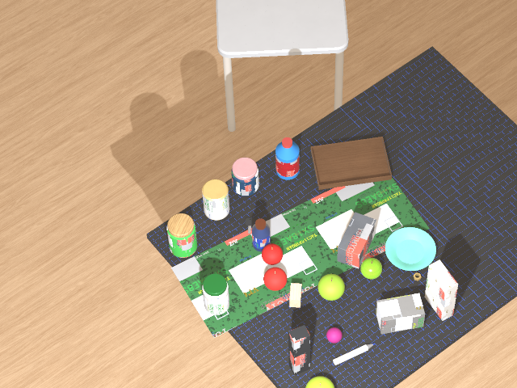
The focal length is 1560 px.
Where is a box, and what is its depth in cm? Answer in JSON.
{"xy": [356, 240], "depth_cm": 433.1}
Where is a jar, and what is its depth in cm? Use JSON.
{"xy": [182, 235], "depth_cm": 430.3}
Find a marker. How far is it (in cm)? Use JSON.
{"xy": [352, 354], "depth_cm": 420.9}
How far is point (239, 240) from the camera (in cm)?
442.9
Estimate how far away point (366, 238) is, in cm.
433.5
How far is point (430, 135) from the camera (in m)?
4.610
